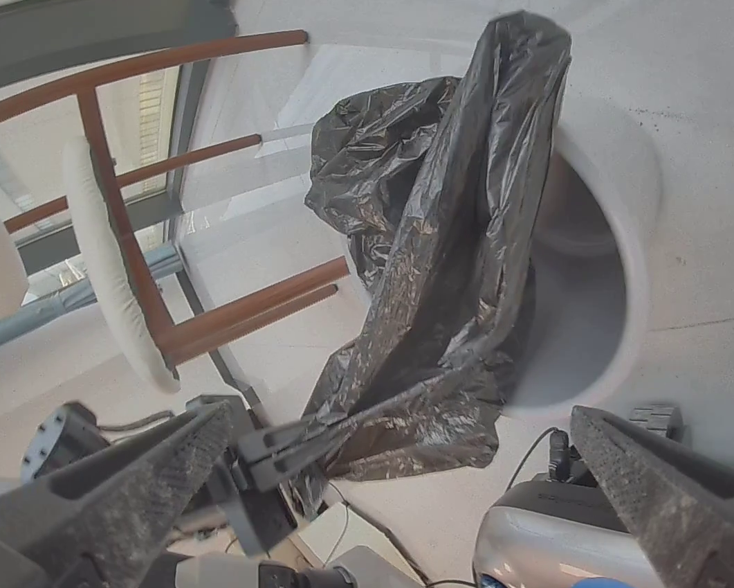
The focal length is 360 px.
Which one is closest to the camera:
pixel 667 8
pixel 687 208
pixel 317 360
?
pixel 667 8

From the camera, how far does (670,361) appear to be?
1.112 feet

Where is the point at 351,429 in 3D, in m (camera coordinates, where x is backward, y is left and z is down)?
(-0.215, 0.010, 0.082)

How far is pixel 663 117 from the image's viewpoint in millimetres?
243

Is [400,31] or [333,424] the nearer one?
[333,424]

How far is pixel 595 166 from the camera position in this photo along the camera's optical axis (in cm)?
12.5

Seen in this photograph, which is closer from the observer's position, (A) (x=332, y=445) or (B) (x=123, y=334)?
(A) (x=332, y=445)

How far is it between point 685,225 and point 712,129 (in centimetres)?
10.0

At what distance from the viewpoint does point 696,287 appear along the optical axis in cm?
28.5

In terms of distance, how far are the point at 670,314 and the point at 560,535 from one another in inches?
10.39

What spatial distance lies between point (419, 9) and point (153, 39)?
0.673 metres

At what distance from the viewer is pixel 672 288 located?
307 mm

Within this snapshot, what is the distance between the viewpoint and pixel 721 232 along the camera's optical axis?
24.5 centimetres

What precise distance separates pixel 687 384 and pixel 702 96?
0.326 metres

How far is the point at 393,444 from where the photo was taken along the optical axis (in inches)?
9.26

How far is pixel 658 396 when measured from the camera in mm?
367

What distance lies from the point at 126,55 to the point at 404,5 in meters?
0.680

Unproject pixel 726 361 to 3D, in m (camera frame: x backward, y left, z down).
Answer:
(-0.282, -0.392, 0.092)

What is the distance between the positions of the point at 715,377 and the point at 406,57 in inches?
22.35

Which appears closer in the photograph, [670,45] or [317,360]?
[670,45]

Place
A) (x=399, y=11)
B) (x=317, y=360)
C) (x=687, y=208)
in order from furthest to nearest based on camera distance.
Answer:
(x=317, y=360) → (x=399, y=11) → (x=687, y=208)

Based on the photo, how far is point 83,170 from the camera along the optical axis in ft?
1.160

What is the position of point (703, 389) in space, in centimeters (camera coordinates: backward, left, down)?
(-31.5, -39.2, 13.1)
